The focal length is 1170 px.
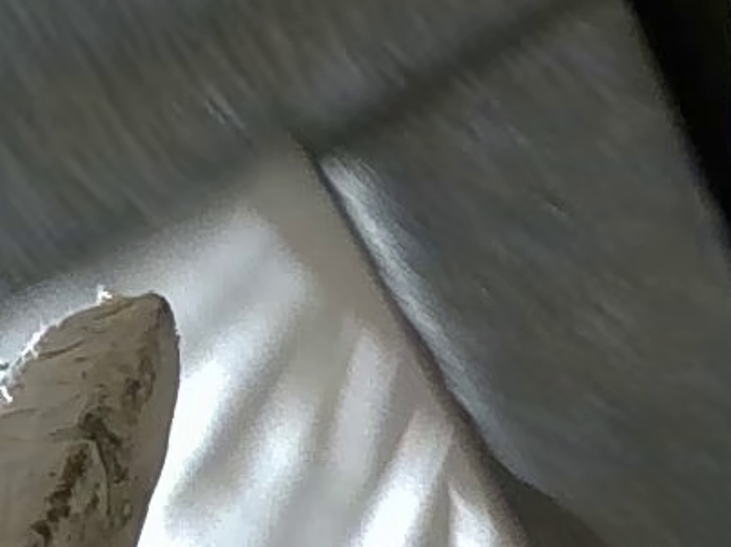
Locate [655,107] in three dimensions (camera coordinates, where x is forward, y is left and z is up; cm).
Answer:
(74.2, -18.4, 10.5)

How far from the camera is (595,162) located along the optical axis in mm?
736

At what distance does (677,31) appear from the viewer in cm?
75.6

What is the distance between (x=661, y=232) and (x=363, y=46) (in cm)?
23.1

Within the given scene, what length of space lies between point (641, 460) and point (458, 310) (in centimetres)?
16.8

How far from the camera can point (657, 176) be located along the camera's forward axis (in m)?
0.747

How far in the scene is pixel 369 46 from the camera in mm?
663

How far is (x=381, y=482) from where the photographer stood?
0.731 meters

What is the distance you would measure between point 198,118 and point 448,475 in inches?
10.48

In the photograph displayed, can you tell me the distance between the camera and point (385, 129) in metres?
0.704

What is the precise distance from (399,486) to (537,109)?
9.77 inches

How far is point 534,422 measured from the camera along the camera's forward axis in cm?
74.4

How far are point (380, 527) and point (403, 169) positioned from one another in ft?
0.730

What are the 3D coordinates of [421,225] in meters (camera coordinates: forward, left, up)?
(0.716, -0.036, 0.028)

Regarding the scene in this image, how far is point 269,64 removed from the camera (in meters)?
0.652

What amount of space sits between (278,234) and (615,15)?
0.246 meters

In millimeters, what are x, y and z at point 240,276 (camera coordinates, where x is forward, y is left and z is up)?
(701, 70, -3)

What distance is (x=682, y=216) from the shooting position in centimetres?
75.4
